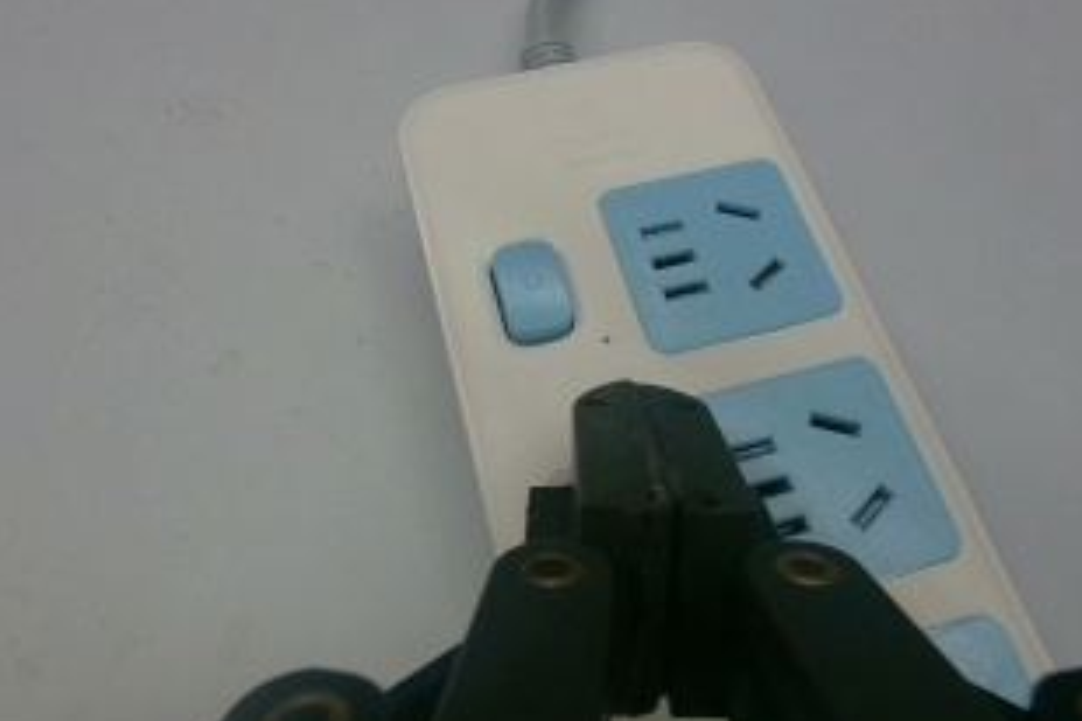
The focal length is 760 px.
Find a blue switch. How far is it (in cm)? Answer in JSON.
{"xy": [533, 299], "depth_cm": 12.4}
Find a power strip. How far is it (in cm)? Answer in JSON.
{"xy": [635, 257], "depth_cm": 13.0}
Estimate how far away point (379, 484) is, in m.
0.144
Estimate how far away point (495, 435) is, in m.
0.117
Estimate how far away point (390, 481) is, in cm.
14.4
